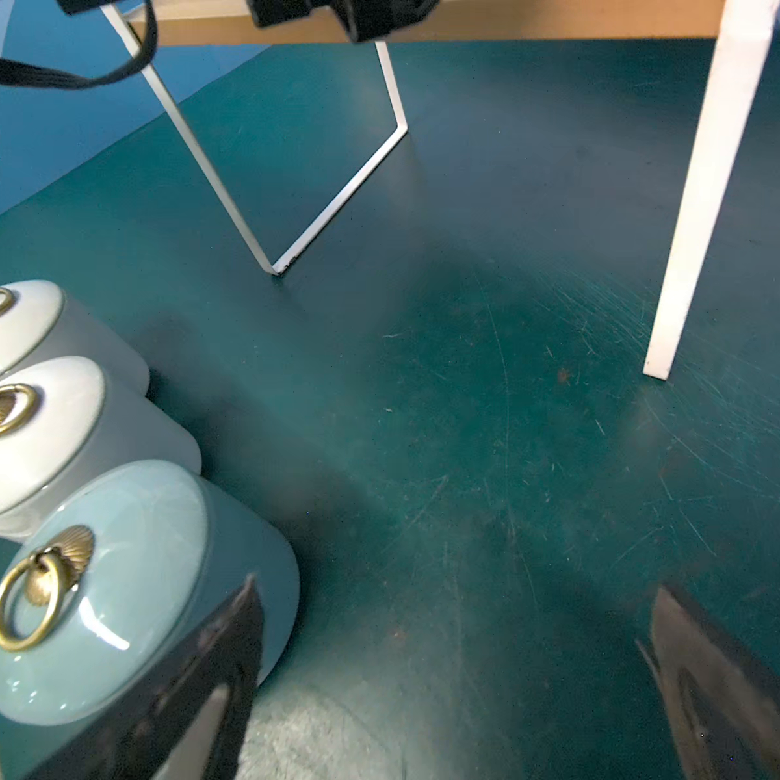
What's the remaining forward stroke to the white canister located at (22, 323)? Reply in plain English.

The approach depth from the fingertips to the white canister located at (22, 323) is about 155 millimeters.

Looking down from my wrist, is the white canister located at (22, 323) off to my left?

Yes

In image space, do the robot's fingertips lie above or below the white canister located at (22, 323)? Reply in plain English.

The robot's fingertips appear below the white canister located at (22, 323) in the image.

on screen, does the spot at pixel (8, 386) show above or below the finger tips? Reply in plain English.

The spot at pixel (8, 386) appears above the finger tips in the camera image.

